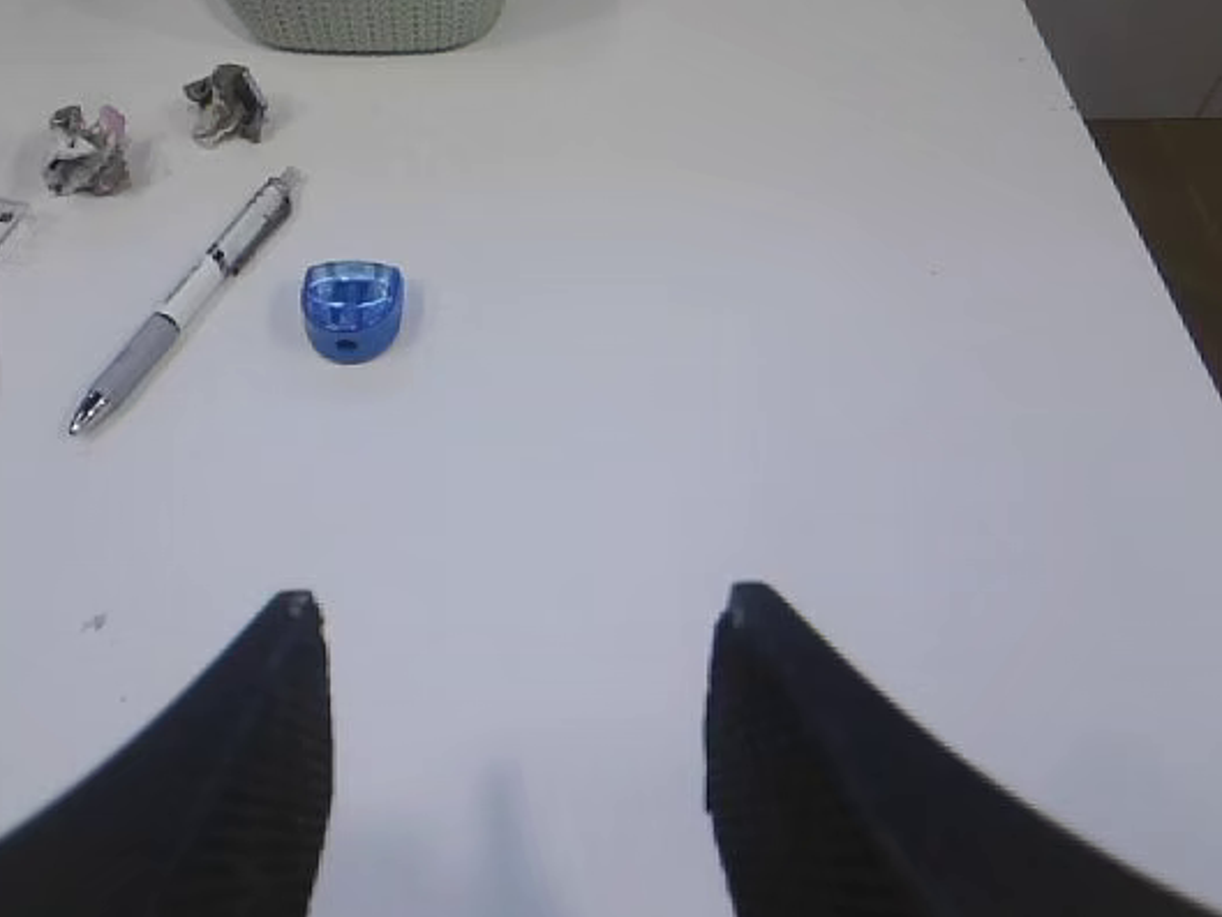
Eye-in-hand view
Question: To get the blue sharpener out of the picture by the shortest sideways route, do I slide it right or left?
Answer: left

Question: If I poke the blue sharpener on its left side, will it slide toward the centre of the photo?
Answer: yes

